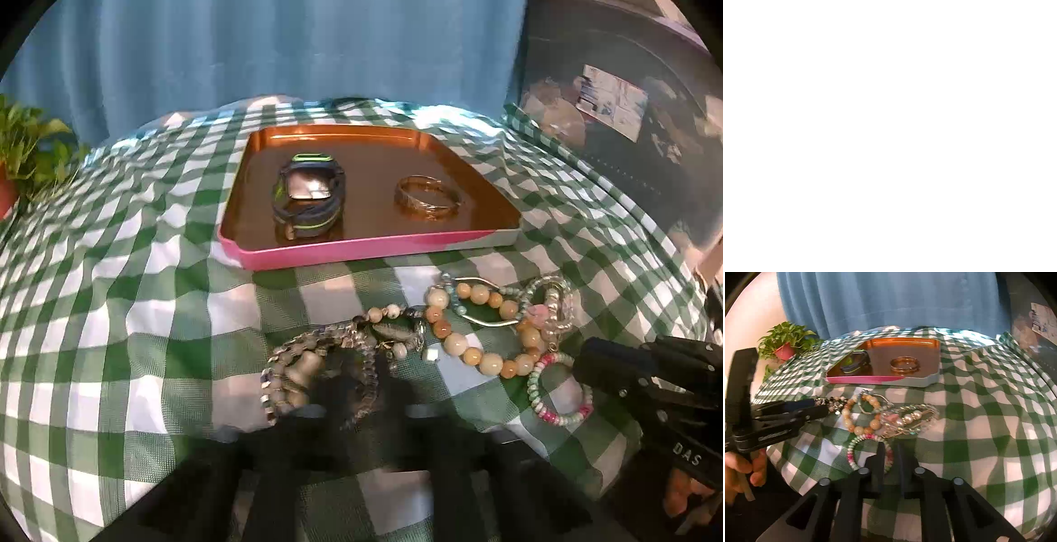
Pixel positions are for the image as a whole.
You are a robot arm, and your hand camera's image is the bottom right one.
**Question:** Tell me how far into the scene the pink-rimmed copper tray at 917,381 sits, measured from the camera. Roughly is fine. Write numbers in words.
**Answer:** one hundred eighty-eight millimetres

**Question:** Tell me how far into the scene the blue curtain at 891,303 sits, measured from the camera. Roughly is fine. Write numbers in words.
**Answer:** four hundred twenty-five millimetres

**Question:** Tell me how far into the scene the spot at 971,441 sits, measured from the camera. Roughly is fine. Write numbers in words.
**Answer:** one hundred fifteen millimetres

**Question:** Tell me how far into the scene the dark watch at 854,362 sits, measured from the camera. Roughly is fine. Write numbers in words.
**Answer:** two hundred sixty-four millimetres

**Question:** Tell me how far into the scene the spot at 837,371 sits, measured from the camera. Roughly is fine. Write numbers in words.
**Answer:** two hundred ninety-five millimetres

